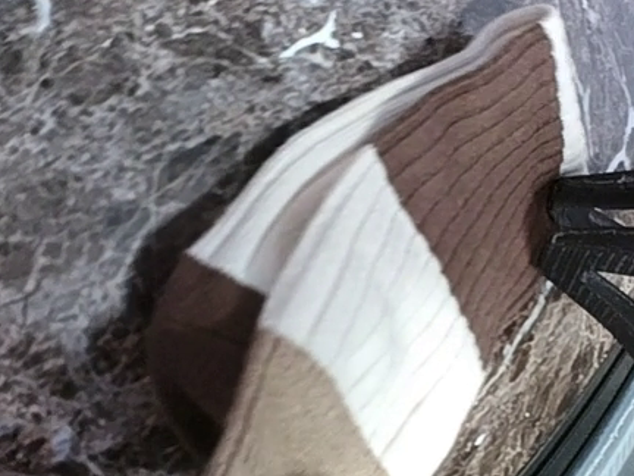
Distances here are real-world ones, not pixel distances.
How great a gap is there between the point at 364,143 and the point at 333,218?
1.9cm

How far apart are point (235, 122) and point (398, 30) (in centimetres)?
5.2

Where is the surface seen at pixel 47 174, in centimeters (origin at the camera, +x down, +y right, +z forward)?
(-1.1, -4.4, 7.4)

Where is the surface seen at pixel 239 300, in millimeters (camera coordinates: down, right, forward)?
(10, -13, 83)

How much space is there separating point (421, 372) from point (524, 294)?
2.33 inches

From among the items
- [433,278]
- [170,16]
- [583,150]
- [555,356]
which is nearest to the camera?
[170,16]

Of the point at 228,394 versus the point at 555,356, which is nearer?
the point at 228,394

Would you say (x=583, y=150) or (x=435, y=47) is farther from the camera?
(x=583, y=150)

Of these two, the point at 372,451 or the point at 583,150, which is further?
the point at 583,150

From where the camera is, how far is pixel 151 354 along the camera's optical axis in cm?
8.7

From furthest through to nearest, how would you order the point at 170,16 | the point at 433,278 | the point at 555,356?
1. the point at 555,356
2. the point at 433,278
3. the point at 170,16

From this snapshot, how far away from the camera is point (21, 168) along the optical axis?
71mm

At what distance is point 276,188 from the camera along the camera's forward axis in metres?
0.09

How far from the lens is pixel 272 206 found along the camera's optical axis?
0.293 feet

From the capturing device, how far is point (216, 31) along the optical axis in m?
0.09

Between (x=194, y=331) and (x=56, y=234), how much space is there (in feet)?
0.09

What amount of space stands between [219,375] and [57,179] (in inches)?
1.71

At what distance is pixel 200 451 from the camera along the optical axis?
0.10m

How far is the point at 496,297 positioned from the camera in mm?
136

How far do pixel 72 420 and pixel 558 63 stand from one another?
148mm

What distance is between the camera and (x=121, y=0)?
77 millimetres

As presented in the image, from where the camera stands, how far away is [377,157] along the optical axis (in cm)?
10.1

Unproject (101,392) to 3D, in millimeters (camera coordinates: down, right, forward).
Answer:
(28, -39, 83)
